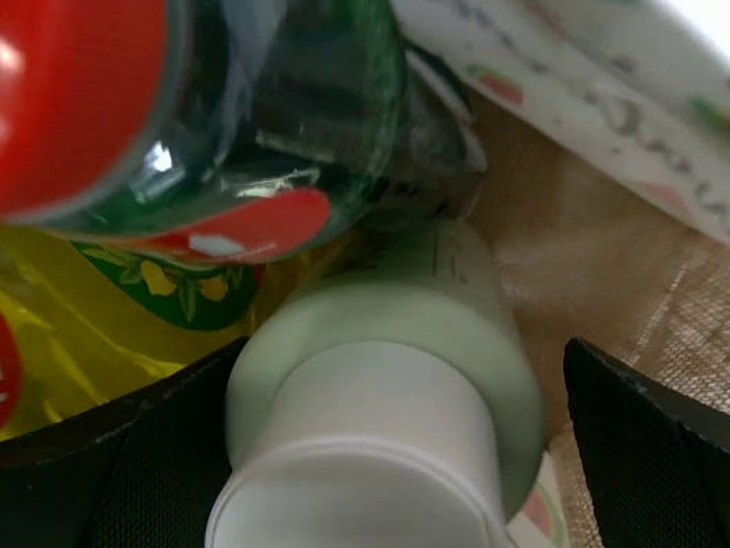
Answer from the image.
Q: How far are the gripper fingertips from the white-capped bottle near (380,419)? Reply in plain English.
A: The distance separating the white-capped bottle near (380,419) from the fingertips is 67 millimetres.
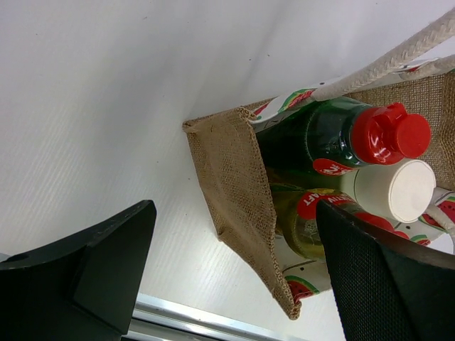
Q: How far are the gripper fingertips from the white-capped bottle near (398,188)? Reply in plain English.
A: The distance separating the white-capped bottle near (398,188) from the fingertips is 124 millimetres.
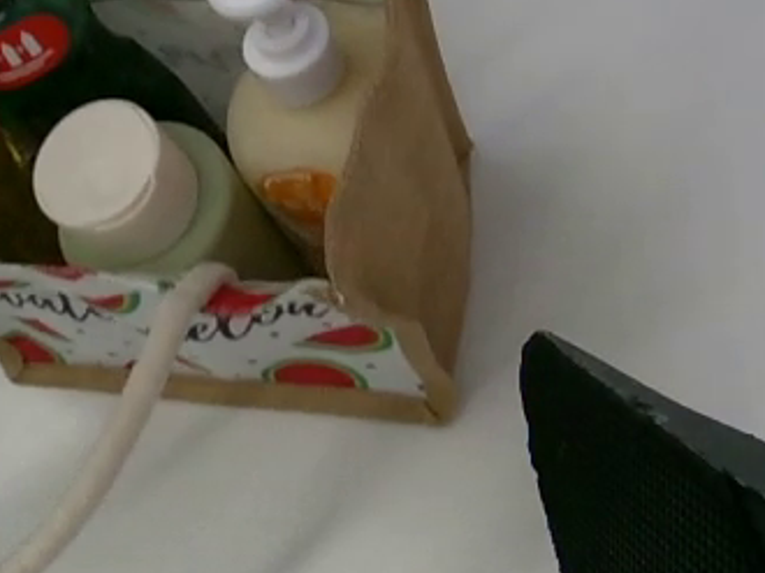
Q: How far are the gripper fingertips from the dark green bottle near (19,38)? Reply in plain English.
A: The distance separating the dark green bottle near (19,38) from the fingertips is 209 millimetres.
